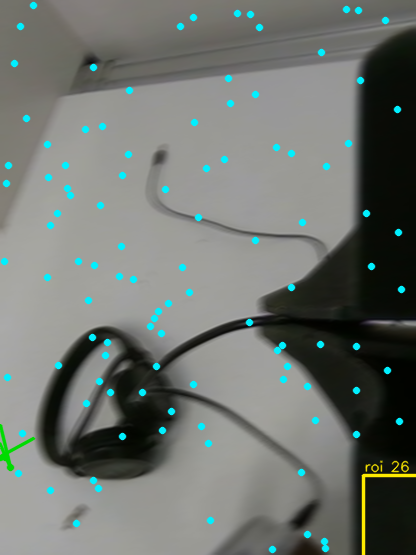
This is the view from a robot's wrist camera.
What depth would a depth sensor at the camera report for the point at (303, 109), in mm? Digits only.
542

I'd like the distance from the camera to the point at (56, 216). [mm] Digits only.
674

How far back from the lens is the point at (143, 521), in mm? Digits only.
441

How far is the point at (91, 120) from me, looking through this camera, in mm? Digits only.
723

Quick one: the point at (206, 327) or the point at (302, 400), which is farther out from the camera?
point at (206, 327)

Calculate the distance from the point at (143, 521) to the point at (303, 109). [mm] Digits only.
464

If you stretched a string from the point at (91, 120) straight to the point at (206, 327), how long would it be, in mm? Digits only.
406

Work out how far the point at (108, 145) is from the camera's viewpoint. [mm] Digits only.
680

